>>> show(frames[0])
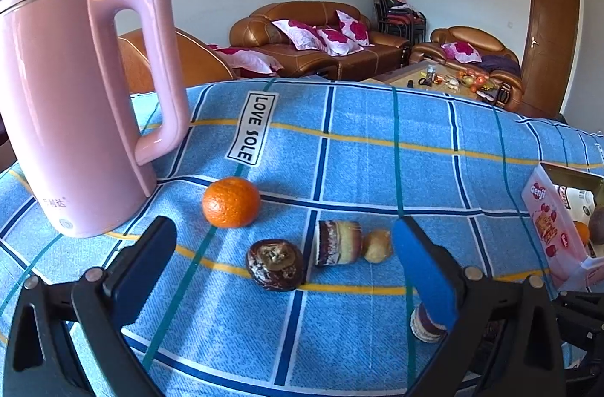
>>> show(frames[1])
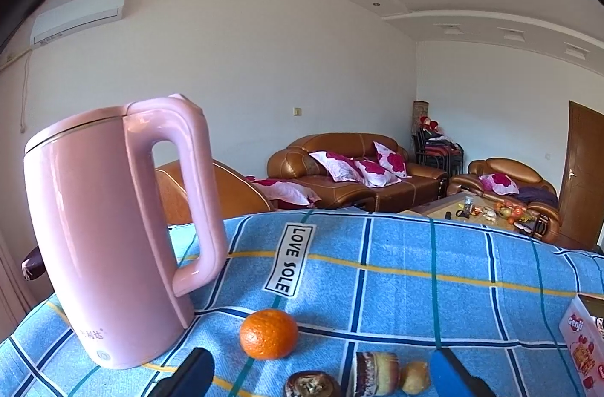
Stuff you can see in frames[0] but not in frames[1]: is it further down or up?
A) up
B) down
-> B
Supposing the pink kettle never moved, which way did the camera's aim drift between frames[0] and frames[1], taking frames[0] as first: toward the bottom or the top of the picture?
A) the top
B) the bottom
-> A
